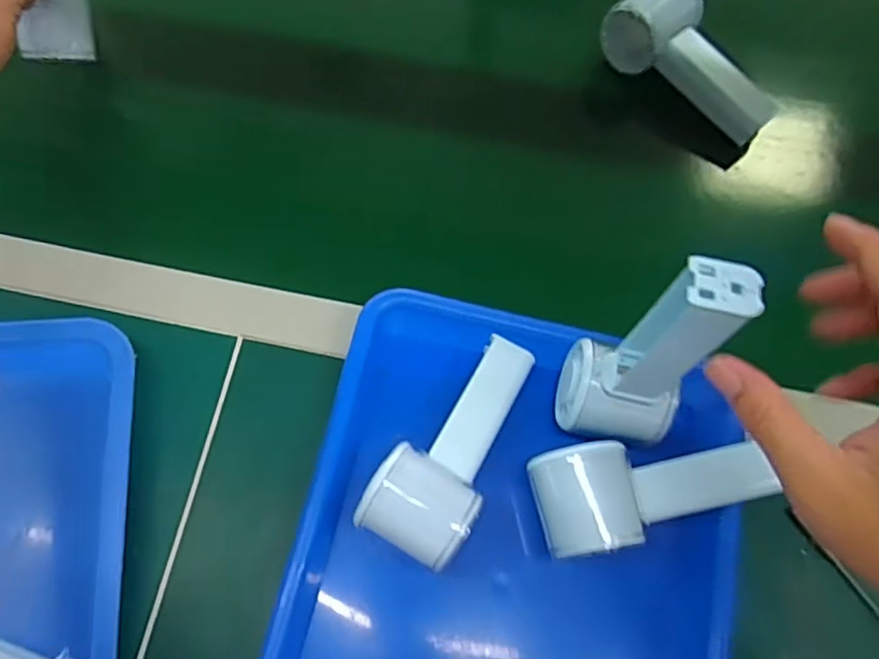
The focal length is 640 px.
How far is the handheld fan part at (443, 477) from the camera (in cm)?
38.8
